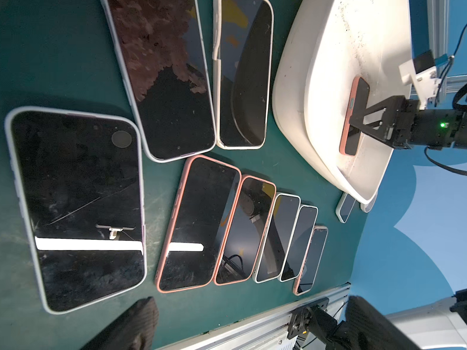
Own-frame vertical end effector shift toward the top phone at pixel (243, 32):
up
jaw tips to the pink-cased phone at pixel (198, 156) forward along the tool axis (centimeters):
13.6
Vertical direction from the tool axis to the pink-cased phone at pixel (198, 156) in wrist view:
up
L/R offset from the fingertips to the pink-cased phone at pixel (198, 156) (centimeters; use signs: + is right):
-5.7
the top phone at pixel (243, 32) along-axis offset from fingertips (centimeters):
19.6
